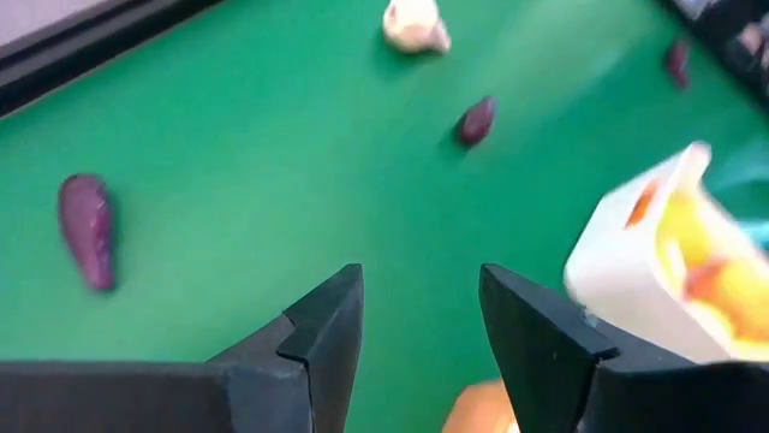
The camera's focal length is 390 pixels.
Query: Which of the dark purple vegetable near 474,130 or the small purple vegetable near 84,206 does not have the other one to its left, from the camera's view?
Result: the small purple vegetable
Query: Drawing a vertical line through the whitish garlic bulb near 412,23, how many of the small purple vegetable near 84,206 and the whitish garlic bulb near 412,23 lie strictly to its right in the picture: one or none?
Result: none
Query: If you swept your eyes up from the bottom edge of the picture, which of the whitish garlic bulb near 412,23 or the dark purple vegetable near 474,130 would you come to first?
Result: the dark purple vegetable
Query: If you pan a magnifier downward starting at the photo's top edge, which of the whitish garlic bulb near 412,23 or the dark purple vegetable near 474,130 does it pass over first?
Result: the whitish garlic bulb
